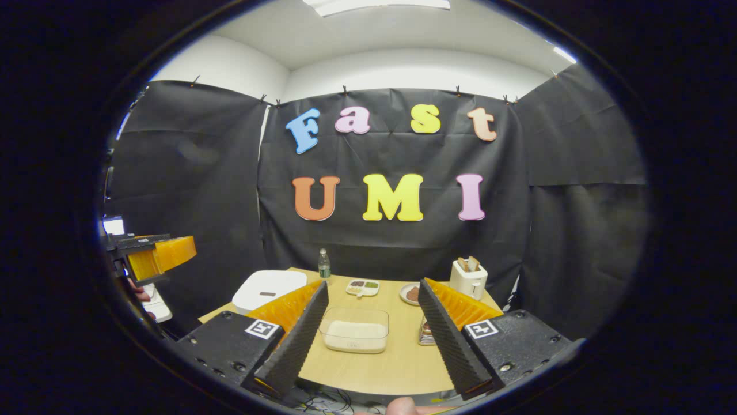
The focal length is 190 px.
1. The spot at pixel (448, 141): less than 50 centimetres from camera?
No.
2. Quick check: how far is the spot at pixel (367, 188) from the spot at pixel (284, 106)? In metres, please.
About 1.035 metres, straight-line.
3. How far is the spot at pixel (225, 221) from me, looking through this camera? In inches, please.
About 36.7 inches.
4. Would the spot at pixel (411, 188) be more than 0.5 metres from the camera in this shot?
Yes.
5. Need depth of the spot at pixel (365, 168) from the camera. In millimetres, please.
Maybe 1140 millimetres.
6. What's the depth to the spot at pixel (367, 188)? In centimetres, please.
About 114.0 centimetres.
